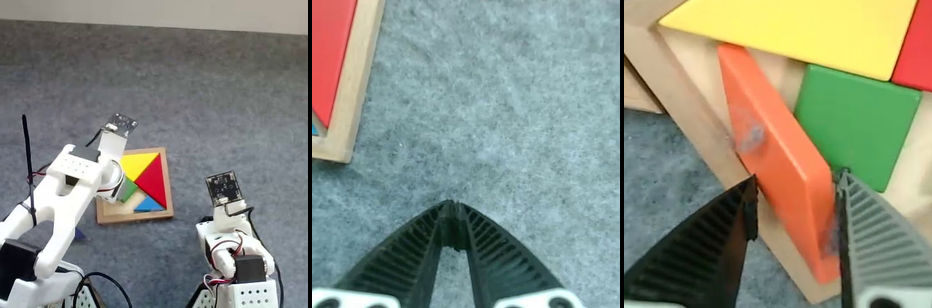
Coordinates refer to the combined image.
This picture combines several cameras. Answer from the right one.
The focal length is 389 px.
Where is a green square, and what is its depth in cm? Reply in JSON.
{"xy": [857, 119], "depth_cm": 11.5}
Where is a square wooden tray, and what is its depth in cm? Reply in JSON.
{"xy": [641, 37], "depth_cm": 11.0}
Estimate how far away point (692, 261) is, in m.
0.092
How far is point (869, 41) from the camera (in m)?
0.107
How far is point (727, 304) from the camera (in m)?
0.098
